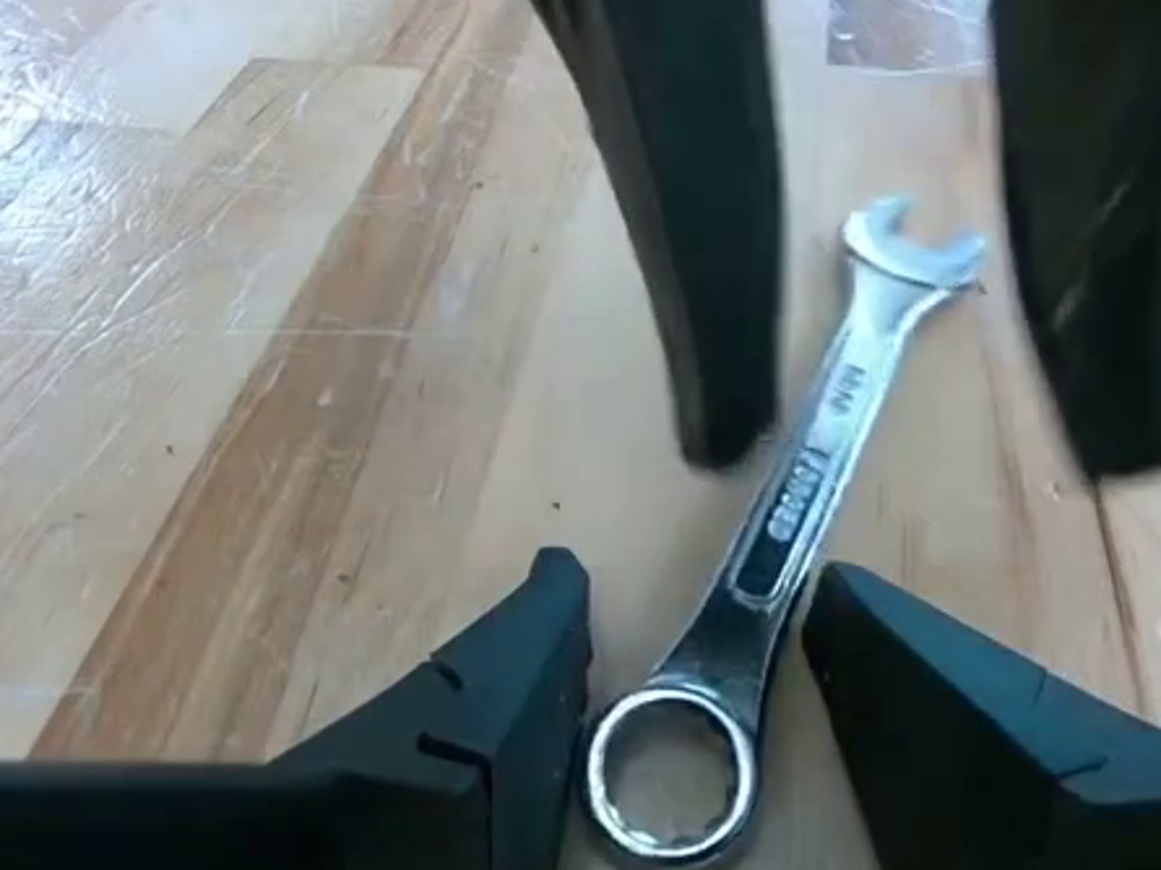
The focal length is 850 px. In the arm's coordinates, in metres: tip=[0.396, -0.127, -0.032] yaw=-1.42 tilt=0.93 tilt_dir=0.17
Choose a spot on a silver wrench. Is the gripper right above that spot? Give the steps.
Silver wrench: pixel (792, 514)
Going straight down, the gripper lands at: (708, 606)
Gap right in the picture ≈ 0.012 m
Gap up in the picture ≈ 0.011 m
Picture right, in the arm's axes = (cos(yaw), sin(yaw)) = (cos(-1.42), sin(-1.42)) = (0.150, -0.989)
Picture up, in the arm's axes = (-sin(yaw), cos(yaw)) = (0.989, 0.150)
Move = gap right * picture right + gap up * picture up = 0.012 * (0.150, -0.989) + 0.011 * (0.989, 0.150) = (0.013, -0.010) m
Goal = tip + move = (0.396, -0.127) + (0.013, -0.010) = (0.409, -0.137) m
Distance to move = sqrt(0.013^2 + (-0.010)^2) = 0.016 m
Lined up (within 0.02 m)? 0.016 < 0.02, so yes
